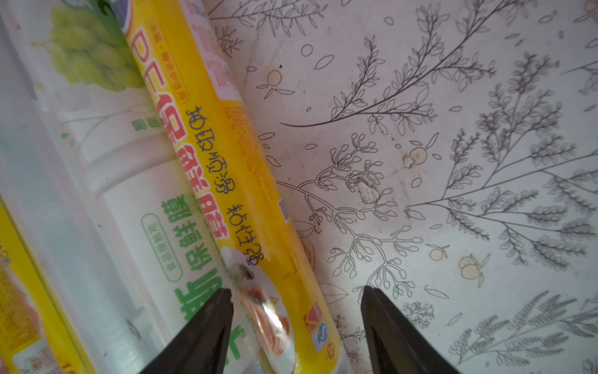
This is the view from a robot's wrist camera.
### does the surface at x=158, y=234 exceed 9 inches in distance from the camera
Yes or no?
no

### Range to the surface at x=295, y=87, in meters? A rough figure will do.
0.11 meters

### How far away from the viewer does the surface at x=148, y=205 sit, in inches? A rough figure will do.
4 inches

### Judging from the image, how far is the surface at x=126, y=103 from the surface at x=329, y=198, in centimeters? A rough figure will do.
11 centimeters

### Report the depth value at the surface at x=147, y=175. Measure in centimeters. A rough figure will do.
9 centimeters

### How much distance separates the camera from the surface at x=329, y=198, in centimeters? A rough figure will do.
12 centimeters

